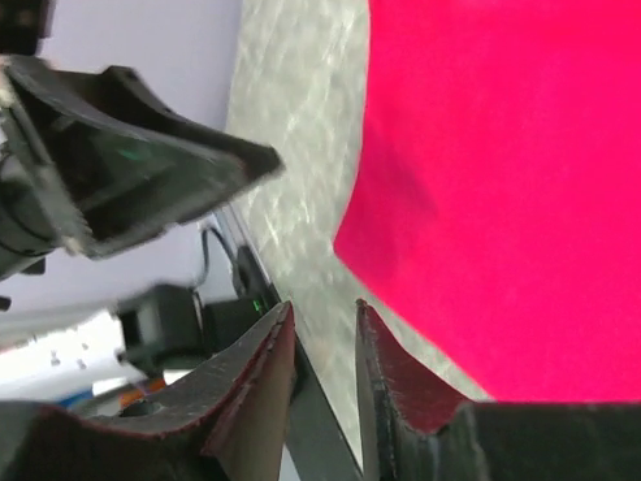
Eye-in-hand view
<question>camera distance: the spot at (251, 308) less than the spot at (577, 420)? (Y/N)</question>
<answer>N</answer>
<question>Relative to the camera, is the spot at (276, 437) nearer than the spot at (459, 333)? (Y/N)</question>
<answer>Y</answer>
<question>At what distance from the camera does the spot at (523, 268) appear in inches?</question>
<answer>That's 9.5 inches.</answer>
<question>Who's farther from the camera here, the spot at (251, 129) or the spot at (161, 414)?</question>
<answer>It would be the spot at (251, 129).</answer>
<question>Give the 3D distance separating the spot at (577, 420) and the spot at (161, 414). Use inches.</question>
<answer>It's about 2.2 inches.</answer>
